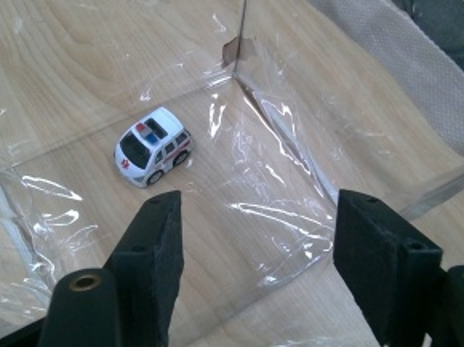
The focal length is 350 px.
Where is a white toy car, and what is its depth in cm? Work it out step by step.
Position in the image: (154, 146)
Opposite edges: (120, 170), (182, 125)
Size in pixels = √((182 - 120)² + (170 - 125)²) = 77 px
Real size ≈ 6.1 cm
Distance = focal length · real size / size in pixels = 350 · 6.1 / 77 = 27.7 cm
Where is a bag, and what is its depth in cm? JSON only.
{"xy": [386, 88], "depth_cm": 35.8}
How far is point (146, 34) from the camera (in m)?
0.35
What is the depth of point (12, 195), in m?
0.28
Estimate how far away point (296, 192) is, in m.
0.30
